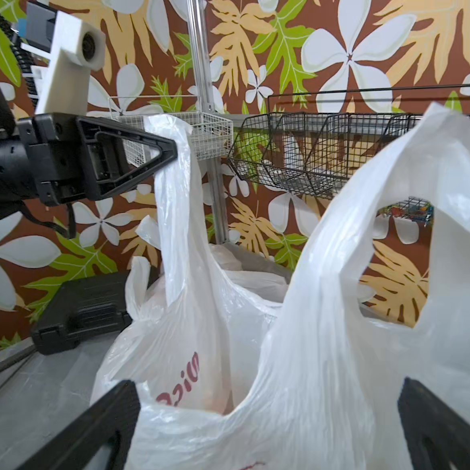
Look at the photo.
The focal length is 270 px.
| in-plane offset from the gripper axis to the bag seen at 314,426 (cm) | 2 to the right, 5 down |
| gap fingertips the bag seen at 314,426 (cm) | 6 |
